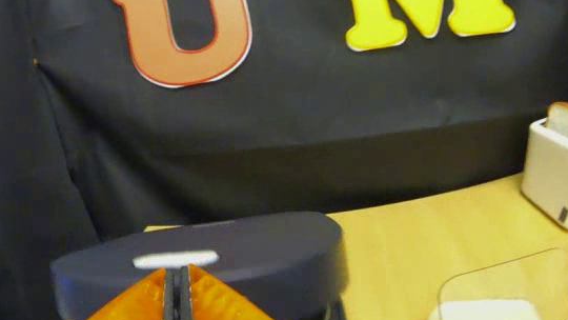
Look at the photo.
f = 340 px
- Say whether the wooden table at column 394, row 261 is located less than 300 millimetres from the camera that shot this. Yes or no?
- No
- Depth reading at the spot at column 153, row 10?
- 606 millimetres
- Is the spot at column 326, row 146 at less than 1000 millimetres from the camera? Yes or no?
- Yes
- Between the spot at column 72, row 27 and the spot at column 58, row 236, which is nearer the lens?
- The spot at column 72, row 27
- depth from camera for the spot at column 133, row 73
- 654 millimetres
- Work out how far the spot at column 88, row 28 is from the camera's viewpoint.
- 627 millimetres
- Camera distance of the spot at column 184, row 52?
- 628 millimetres
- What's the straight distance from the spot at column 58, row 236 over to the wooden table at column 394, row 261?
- 804 millimetres
